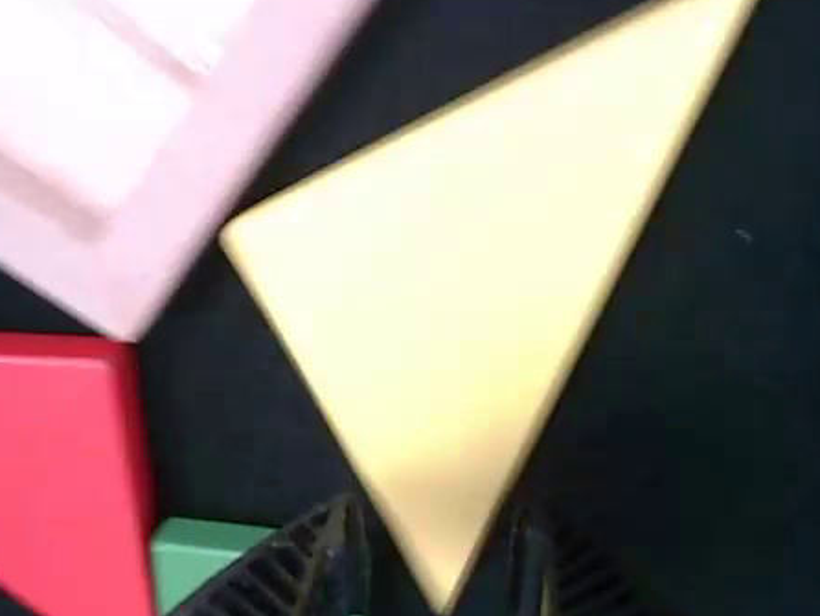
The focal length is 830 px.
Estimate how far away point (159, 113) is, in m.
0.108
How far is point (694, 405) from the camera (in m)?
0.128
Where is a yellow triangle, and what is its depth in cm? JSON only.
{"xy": [432, 276], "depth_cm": 11.2}
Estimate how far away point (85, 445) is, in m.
0.127
